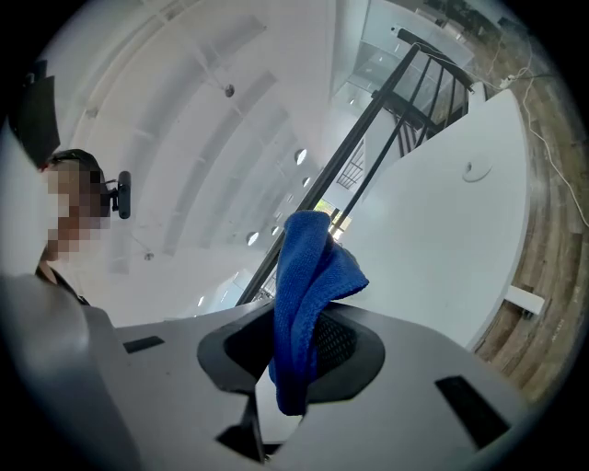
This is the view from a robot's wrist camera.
Find the cloth and give the pixel. column 308, row 275
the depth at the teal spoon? I don't see the teal spoon anywhere in the frame.
